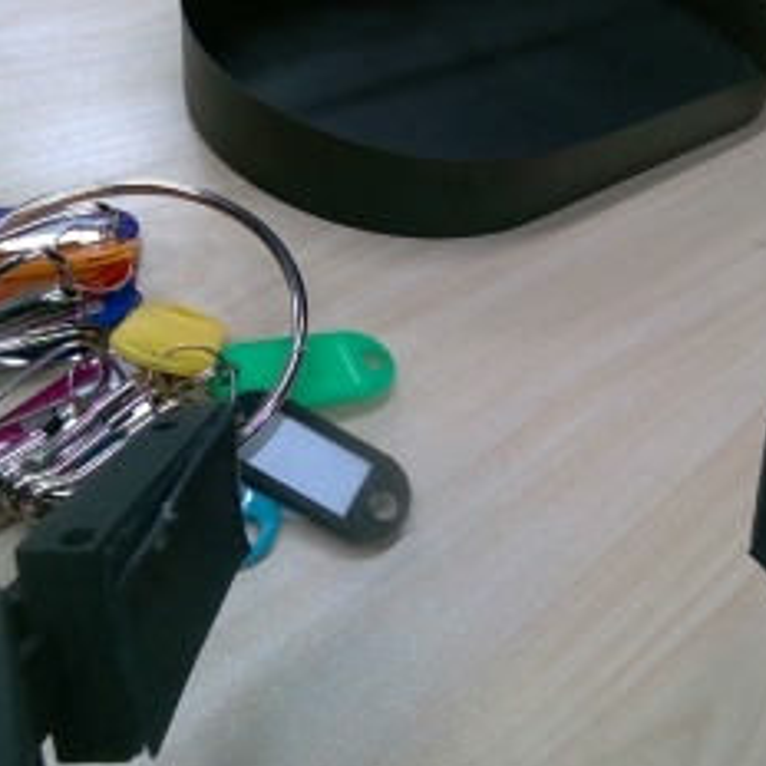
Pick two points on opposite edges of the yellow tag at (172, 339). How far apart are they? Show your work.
Actual span ≈ 2.3 cm
Opposite edges: (122, 323), (216, 354)
Span in the image = sqrt((216 - 122)^2 + (354 - 323)^2) = 99 px
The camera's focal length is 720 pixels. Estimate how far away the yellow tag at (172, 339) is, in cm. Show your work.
Depth = focal length * actual span / span in the image = 720 * 2.3 / 99 = 16.7 cm
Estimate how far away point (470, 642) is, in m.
0.152
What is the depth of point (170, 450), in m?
0.080
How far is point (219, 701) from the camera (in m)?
0.135
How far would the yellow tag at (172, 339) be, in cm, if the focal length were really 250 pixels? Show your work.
Depth = focal length * actual span / span in the image = 250 * 2.3 / 99 = 5.8 cm
